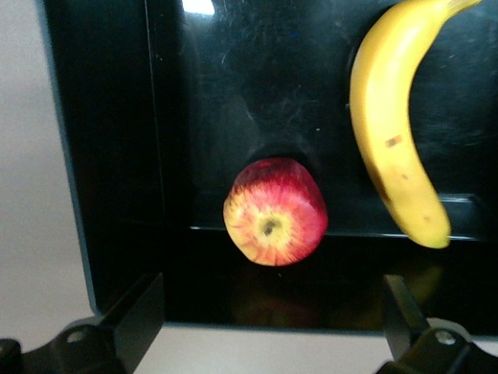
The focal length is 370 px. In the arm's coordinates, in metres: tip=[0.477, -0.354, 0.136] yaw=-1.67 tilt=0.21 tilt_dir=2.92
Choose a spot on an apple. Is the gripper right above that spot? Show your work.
Apple: pixel (274, 224)
Where the gripper would land: (283, 216)
Gap right in the image ≈ -0.005 m
Gap up in the image ≈ -0.007 m
Image right, in the arm's axes = (cos(yaw), sin(yaw)) = (cos(-1.67), sin(-1.67)) = (-0.099, -0.995)
Image up, in the arm's axes = (-sin(yaw), cos(yaw)) = (0.995, -0.099)
Move = gap right * image right + gap up * image up = -0.005 * (-0.099, -0.995) + (-0.007) * (0.995, -0.099) = (-0.006, 0.006) m
Target = tip + move = (0.477, -0.354) + (-0.006, 0.006) = (0.471, -0.348) m
Length of the move = sqrt((-0.006)^2 + 0.006^2) = 0.008 m
Lined up (within 0.02 m)? 0.008 < 0.02, so yes
